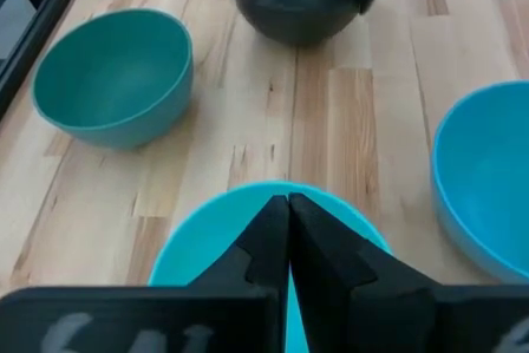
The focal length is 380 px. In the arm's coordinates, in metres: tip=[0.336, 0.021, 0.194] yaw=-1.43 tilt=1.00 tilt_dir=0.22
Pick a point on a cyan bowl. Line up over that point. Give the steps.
Cyan bowl: pixel (527, 148)
Where the gripper would land: (298, 341)
Error right in the image ~ 0.187 m
Error up in the image ~ 0.125 m
Image right, in the arm's axes = (cos(yaw), sin(yaw)) = (cos(-1.43), sin(-1.43)) = (0.140, -0.990)
Image up, in the arm's axes = (-sin(yaw), cos(yaw)) = (0.990, 0.140)
Move = error right * image right + error up * image up = 0.187 * (0.140, -0.990) + 0.125 * (0.990, 0.140) = (0.150, -0.168) m
Goal = tip + move = (0.336, 0.021) + (0.150, -0.168) = (0.486, -0.147) m
Length of the move = sqrt(0.150**2 + (-0.168)**2) = 0.225 m
Already lined up (within 0.02 m)? 0.225 >= 0.02, so no
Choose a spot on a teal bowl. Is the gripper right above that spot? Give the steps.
Teal bowl: pixel (112, 83)
Where the gripper would land: (298, 341)
Error right in the image ~ -0.177 m
Error up in the image ~ 0.246 m
Image right, in the arm's axes = (cos(yaw), sin(yaw)) = (cos(-1.43), sin(-1.43)) = (0.140, -0.990)
Image up, in the arm's axes = (-sin(yaw), cos(yaw)) = (0.990, 0.140)
Move = error right * image right + error up * image up = -0.177 * (0.140, -0.990) + 0.246 * (0.990, 0.140) = (0.219, 0.210) m
Goal = tip + move = (0.336, 0.021) + (0.219, 0.210) = (0.555, 0.231) m
Length of the move = sqrt(0.219**2 + 0.210**2) = 0.303 m
Lined up (within 0.02 m)? 0.303 >= 0.02, so no
